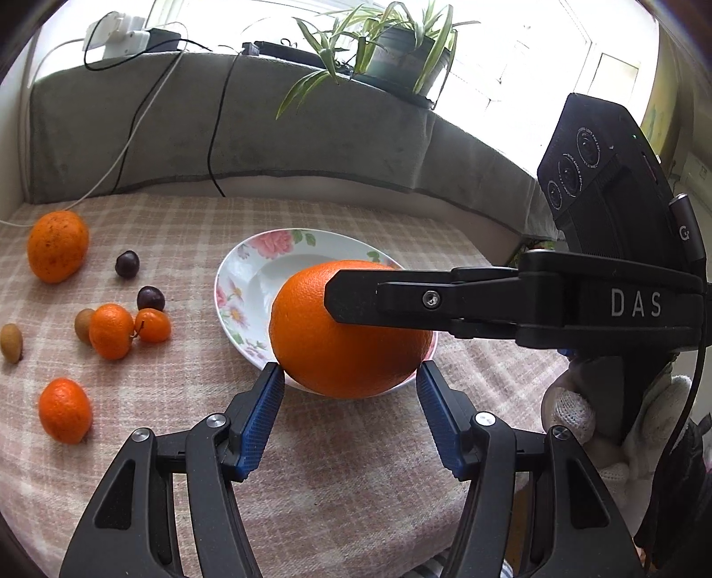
How far off is the point at (533,157) from whoever took this picture?
=> 143.8 centimeters.
Distance from camera: which is greater, the point at (295,344) or the point at (524,437)?
=> The point at (295,344).
Does the point at (186,339) lie farther from the camera than the point at (277,472)?
=> Yep.
Tell me: the point at (355,379) or the point at (220,244), which is nearer the camera?
=> The point at (355,379).
